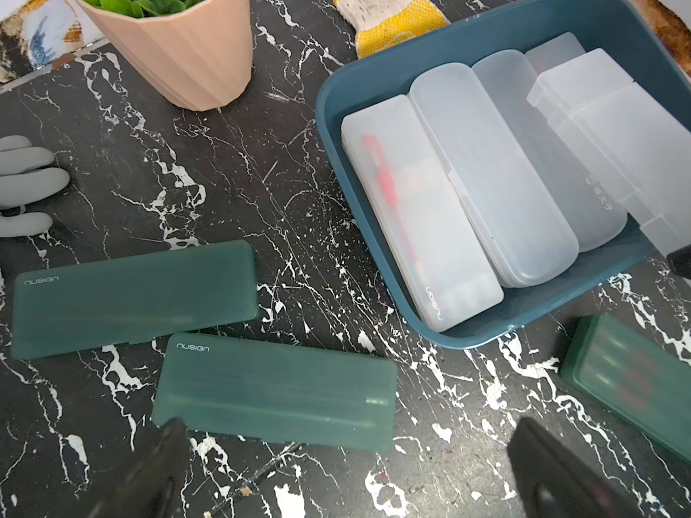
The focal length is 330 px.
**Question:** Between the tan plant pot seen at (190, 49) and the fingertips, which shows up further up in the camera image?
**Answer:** The tan plant pot seen at (190, 49)

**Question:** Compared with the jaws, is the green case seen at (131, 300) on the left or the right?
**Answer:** Left

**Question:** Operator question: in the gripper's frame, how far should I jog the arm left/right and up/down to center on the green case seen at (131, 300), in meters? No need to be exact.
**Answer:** Left 0.19 meters / down 0.07 meters

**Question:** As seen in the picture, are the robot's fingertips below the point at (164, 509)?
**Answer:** No

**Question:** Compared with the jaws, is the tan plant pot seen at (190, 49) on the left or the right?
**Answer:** Left

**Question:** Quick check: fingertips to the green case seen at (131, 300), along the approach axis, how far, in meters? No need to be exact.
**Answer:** About 0.17 meters

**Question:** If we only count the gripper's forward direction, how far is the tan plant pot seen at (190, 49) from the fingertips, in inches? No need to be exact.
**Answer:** About 9 inches

